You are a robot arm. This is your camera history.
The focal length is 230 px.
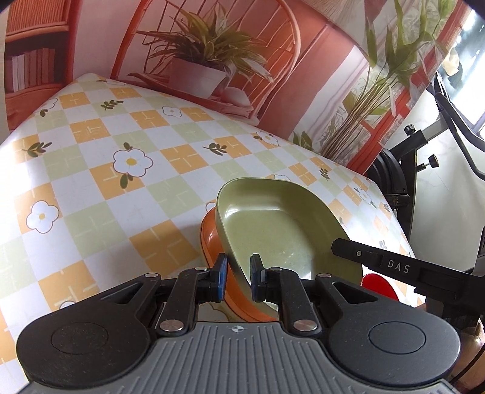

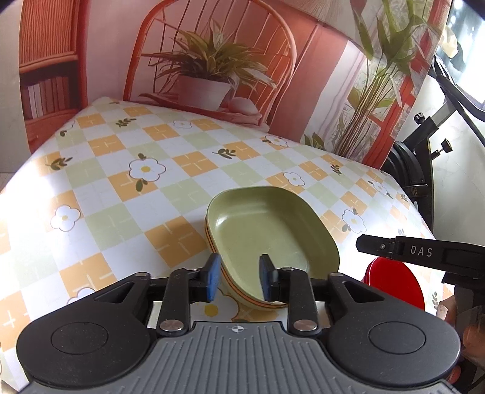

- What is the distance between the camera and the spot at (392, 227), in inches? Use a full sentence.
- In this image, the depth of the spot at (392, 227) is roughly 15.3 inches.
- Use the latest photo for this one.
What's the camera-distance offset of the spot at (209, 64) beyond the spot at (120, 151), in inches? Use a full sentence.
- From the camera, the spot at (209, 64) is more distant than the spot at (120, 151) by 5.7 inches.
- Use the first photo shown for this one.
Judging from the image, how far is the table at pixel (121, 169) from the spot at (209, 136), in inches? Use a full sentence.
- Taking depth into account, the table at pixel (121, 169) and the spot at (209, 136) are 6.8 inches apart.
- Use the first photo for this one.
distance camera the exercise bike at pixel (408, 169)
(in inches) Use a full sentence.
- The exercise bike at pixel (408, 169) appears at a camera distance of 27.2 inches.
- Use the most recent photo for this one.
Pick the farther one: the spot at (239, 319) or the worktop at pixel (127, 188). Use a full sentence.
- For the spot at (239, 319) versus the worktop at pixel (127, 188), the deeper object is the worktop at pixel (127, 188).
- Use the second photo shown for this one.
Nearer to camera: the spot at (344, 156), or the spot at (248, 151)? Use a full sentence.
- Of the two, the spot at (344, 156) and the spot at (248, 151), the one nearest the camera is the spot at (248, 151).
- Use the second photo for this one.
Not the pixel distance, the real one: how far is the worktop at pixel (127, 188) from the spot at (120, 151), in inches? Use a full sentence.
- The distance of the worktop at pixel (127, 188) from the spot at (120, 151) is about 3.3 inches.
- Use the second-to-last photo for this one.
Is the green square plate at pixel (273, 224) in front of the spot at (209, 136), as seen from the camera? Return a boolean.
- True
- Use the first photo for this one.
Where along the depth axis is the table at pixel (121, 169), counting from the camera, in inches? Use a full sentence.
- The camera sees the table at pixel (121, 169) at a depth of 9.6 inches.
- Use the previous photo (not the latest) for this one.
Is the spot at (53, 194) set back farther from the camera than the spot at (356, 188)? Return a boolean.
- False
